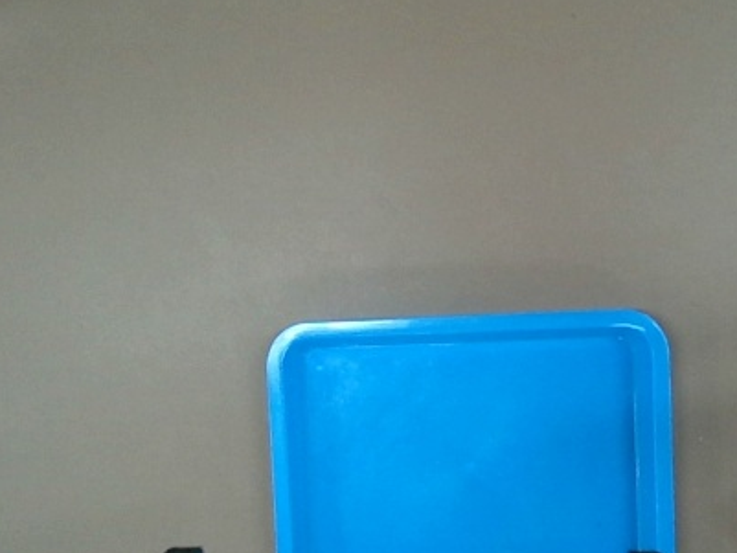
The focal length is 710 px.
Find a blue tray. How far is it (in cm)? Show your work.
Location: (473, 465)
Endpoints: (275, 479), (672, 467)
Size in the image = √((672 - 275)² + (479 - 467)²) = 397 px
Real size ≈ 33.2 cm
Distance from the camera = focal length · real size / size in the image = 710 · 33.2 / 397 = 59.4 cm
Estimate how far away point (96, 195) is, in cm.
63.4
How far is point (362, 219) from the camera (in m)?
0.622
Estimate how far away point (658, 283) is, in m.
0.611
